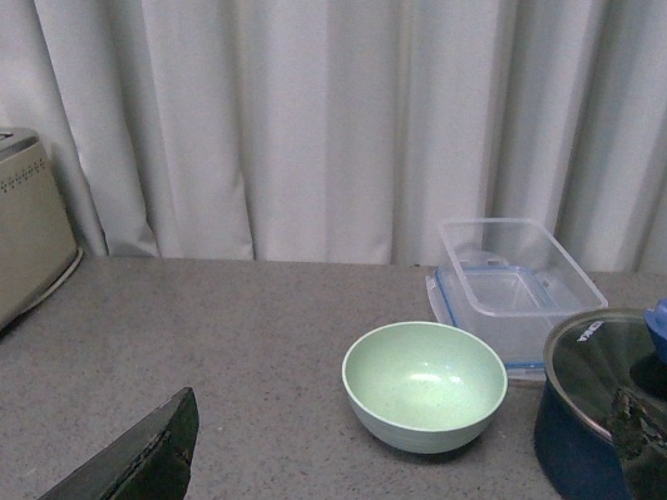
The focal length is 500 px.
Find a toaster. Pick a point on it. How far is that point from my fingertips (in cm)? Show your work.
Where the fingertips would meet: pixel (392, 400), depth ≈ 10.0 cm
Toaster: pixel (14, 244), depth ≈ 57.1 cm
Forward = object depth - fingertip depth = 57.1 - 10.0 = 47.1 cm
Right of the fingertips ≈ -39.9 cm
Down from the fingertips ≈ -7.3 cm
Straight-line distance = sqrt(forward^2 + right^2 + down^2) = sqrt(47.1^2 + (-39.9)^2 + (-7.3)^2) = 62.2 cm
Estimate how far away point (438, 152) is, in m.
0.62
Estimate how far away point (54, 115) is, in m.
0.62
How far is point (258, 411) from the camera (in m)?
0.46
